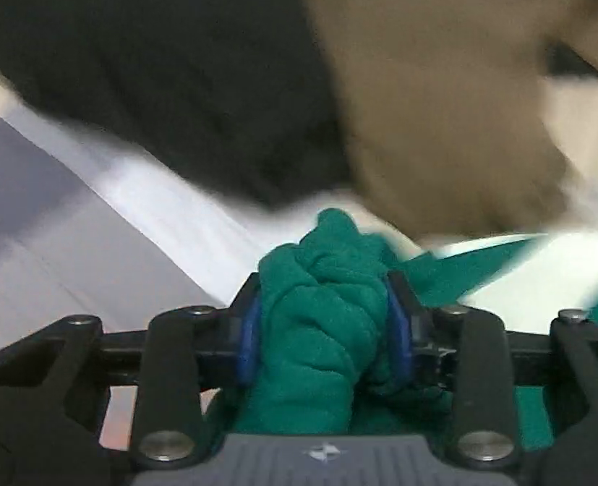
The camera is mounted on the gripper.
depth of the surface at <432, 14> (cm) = 30.5
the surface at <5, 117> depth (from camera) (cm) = 39.4
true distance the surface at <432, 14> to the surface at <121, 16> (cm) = 20.8
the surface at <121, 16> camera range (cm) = 33.0
